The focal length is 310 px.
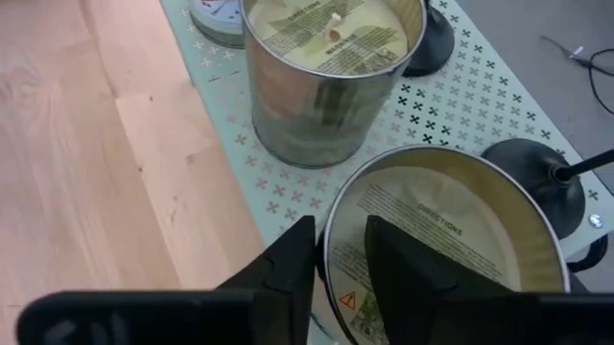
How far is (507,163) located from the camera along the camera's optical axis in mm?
189

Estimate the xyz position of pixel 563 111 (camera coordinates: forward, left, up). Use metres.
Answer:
(1.436, -1.189, 0.296)

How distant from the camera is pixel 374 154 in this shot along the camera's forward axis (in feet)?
0.63

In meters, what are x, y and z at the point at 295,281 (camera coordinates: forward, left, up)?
(0.063, 0.003, -0.022)

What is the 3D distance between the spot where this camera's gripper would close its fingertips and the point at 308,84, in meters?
0.06

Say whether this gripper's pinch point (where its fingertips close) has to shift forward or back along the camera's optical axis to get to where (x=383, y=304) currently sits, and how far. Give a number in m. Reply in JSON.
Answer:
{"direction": "back", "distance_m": 0.022}

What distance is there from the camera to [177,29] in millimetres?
212

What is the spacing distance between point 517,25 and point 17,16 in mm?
1980

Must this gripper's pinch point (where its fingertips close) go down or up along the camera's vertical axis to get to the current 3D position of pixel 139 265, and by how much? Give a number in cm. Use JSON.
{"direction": "down", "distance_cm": 6.5}

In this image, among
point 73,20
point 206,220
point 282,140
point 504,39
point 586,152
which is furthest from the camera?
point 504,39

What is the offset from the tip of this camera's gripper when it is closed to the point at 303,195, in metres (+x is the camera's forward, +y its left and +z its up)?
(0.070, 0.013, 0.007)

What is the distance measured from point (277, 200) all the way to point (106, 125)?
10.08 inches

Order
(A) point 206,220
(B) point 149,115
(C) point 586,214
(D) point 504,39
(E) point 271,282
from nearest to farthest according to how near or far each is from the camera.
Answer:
(E) point 271,282
(C) point 586,214
(A) point 206,220
(B) point 149,115
(D) point 504,39

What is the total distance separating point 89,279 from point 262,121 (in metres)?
0.24

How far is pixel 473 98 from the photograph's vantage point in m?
0.21

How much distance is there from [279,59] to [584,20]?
2276 millimetres

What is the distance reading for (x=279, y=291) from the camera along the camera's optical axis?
0.190ft

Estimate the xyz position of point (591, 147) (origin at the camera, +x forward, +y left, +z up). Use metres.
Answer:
(1.378, -1.265, 0.125)

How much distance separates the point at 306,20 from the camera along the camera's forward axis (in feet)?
0.48

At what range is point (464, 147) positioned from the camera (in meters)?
0.20

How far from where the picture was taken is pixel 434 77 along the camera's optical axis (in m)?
0.22

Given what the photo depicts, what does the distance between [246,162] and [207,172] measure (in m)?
0.15

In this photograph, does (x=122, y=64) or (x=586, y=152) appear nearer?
(x=122, y=64)

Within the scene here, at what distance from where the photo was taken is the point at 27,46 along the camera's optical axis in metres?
0.35

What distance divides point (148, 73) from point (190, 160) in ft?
0.40

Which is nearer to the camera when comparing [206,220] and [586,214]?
[586,214]

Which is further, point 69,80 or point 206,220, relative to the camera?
point 69,80
